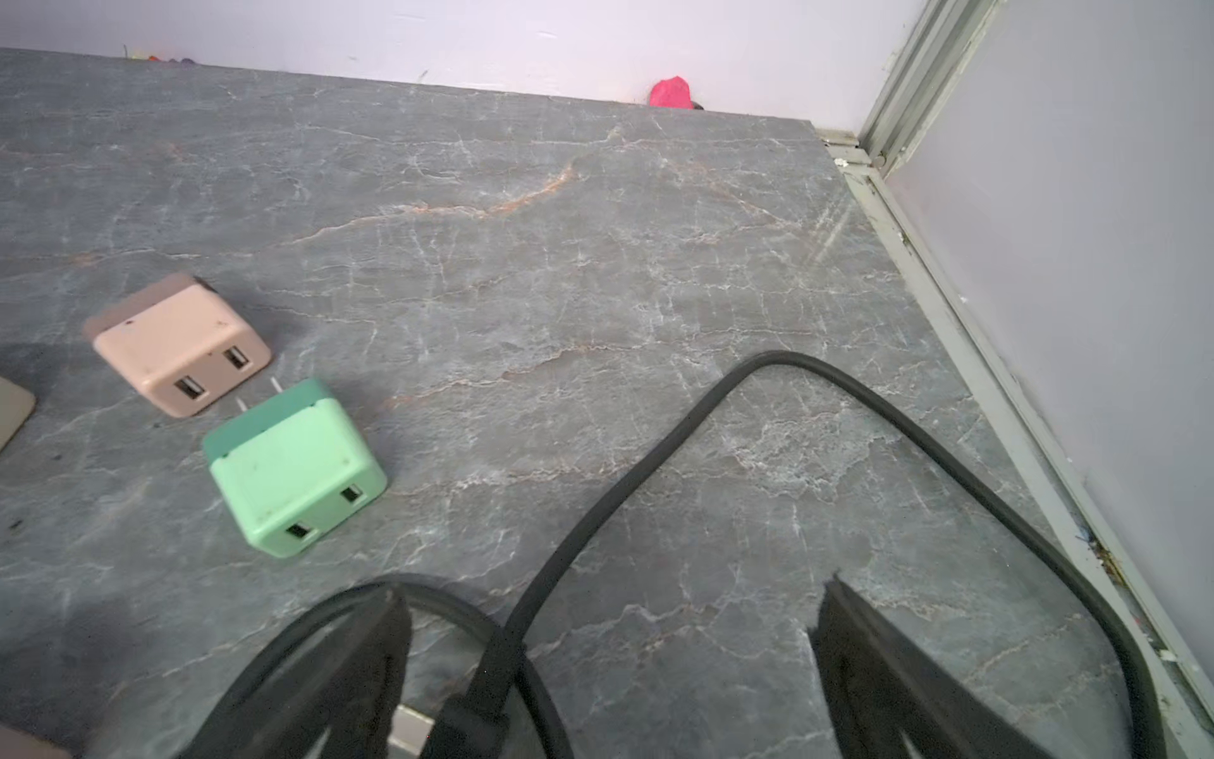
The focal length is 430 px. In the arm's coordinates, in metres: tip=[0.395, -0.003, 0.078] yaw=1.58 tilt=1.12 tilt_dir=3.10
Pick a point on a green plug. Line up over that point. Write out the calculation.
Green plug: at (297, 472)
Spot straight below the gripper: (594, 649)
Offset right in the picture ≈ -0.104 m
Offset up in the picture ≈ 0.043 m
Picture right, in the arm's axes = (cos(yaw), sin(yaw)) = (cos(1.58), sin(1.58)) = (-0.009, 1.000)
Picture up, in the arm's axes = (-sin(yaw), cos(yaw)) = (-1.000, -0.009)
Move = offset right * picture right + offset up * picture up = -0.104 * (-0.009, 1.000) + 0.043 * (-1.000, -0.009) = (-0.042, -0.104) m
New position = tip + move = (0.395, -0.003) + (-0.042, -0.104) = (0.353, -0.107) m
Distance to move = sqrt((-0.042)^2 + (-0.104)^2) = 0.112 m
Lined up before the move (within 0.02 m)? 0.112 >= 0.02, so no
